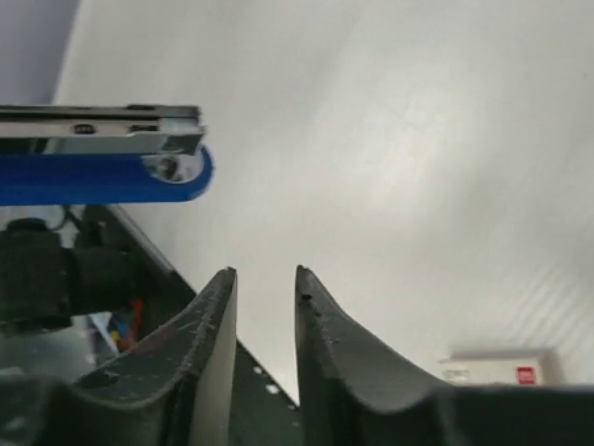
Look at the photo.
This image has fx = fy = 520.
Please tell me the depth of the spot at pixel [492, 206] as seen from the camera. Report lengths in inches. Roughly 11.0 inches from the viewpoint.
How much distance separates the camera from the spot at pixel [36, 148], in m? It's roughly 0.196 metres from the lens.
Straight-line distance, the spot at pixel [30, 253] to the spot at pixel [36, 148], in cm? ~22.9 centimetres
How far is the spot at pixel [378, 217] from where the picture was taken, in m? The spot at pixel [378, 217] sits about 0.325 metres away.
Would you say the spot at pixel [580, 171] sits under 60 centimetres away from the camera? Yes.
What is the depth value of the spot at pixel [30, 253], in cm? Around 39.2 centimetres.
